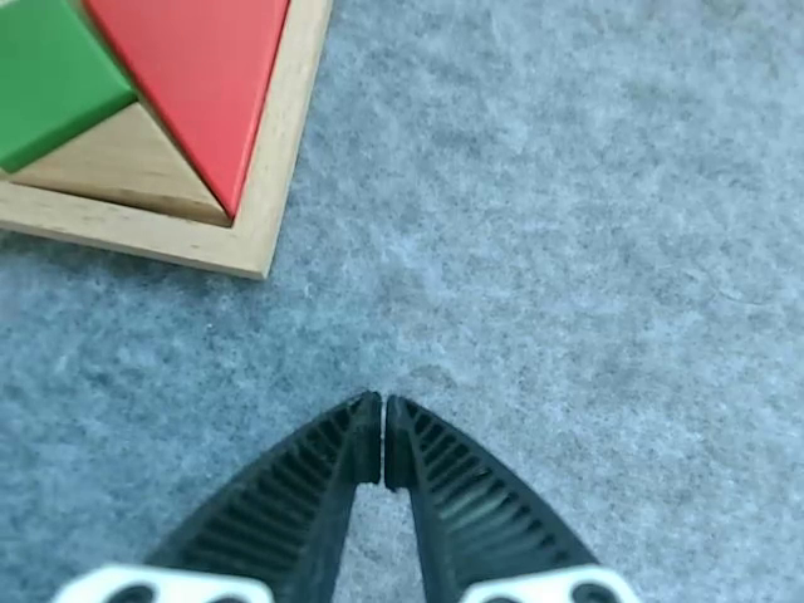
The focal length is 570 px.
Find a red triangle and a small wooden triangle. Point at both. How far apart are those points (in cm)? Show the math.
Red triangle: at (199, 55), depth: about 14.0 cm
Small wooden triangle: at (123, 162), depth: about 13.4 cm
Offset across the image: about 3.2 cm
Depth offset = 14.0 - 13.4 = 0.6 cm
Distance = sqrt(offset across the image^2 + depth offset^2) = sqrt(3.2^2 + 0.6^2) = 3.3 cm
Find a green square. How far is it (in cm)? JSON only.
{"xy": [63, 84], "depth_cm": 13.4}
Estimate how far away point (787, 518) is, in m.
0.15
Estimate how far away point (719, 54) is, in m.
0.18
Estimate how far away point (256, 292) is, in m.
0.14
